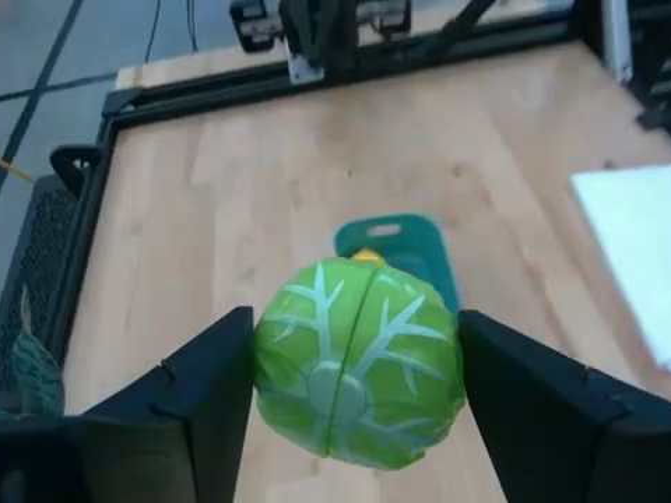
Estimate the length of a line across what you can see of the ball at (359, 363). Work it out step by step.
Physical size ≈ 4.5 cm
Opposite edges: (359, 260), (359, 464)
Size in the image = 464 - 260 = 204 px
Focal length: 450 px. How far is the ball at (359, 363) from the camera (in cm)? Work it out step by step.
Distance from the camera = focal length · physical size / size in the image = 450 · 4.5 / 204 = 9.9 cm
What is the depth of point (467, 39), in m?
0.702
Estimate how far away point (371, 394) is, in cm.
9.0
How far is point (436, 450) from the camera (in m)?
0.375
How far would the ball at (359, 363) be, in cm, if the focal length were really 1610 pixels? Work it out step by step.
Distance from the camera = focal length · physical size / size in the image = 1610 · 4.5 / 204 = 35.5 cm
